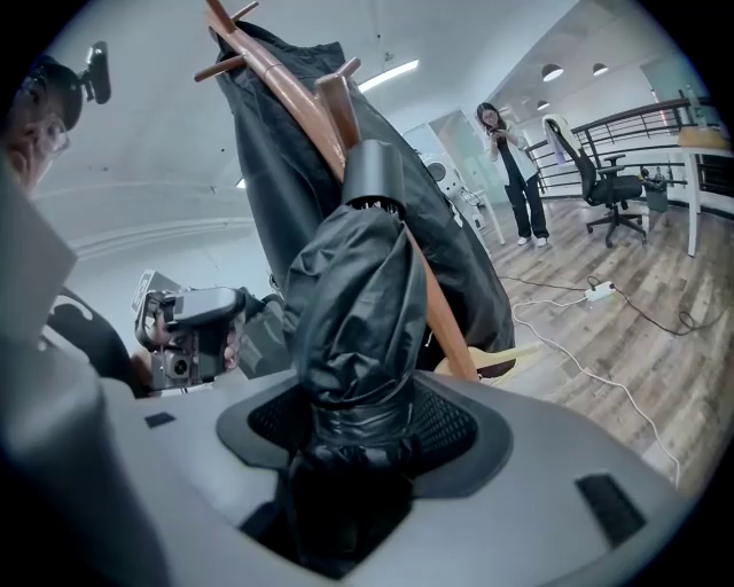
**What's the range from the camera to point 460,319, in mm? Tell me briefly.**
The z-distance from the camera to point 460,319 is 216mm.

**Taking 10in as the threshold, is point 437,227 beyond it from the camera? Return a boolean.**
False

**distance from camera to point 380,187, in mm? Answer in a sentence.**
From where the picture was taken, point 380,187 is about 104mm away.

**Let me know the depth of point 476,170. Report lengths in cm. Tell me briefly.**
Measured from the camera, point 476,170 is 282.0cm away.

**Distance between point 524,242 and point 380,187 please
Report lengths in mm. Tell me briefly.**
Point 380,187 lies at a distance from point 524,242 of about 2397mm.

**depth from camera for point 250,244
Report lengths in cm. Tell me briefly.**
The estimated depth of point 250,244 from the camera is 357.0cm.

